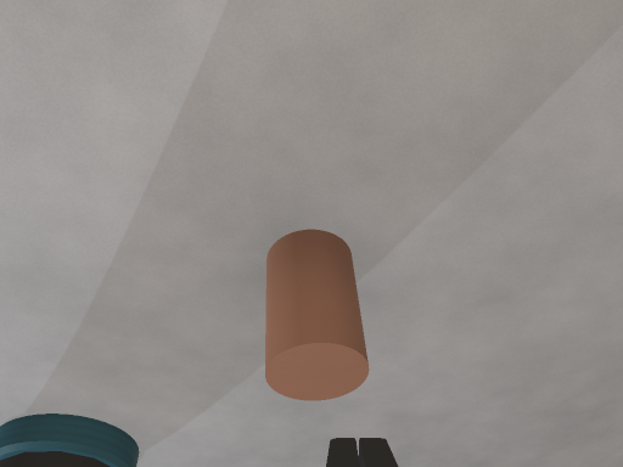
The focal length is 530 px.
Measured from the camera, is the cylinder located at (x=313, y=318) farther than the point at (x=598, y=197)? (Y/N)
N
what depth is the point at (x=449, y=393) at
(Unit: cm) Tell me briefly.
The point at (x=449, y=393) appears at a camera distance of 32.4 cm.
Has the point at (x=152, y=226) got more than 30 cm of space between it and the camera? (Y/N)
N
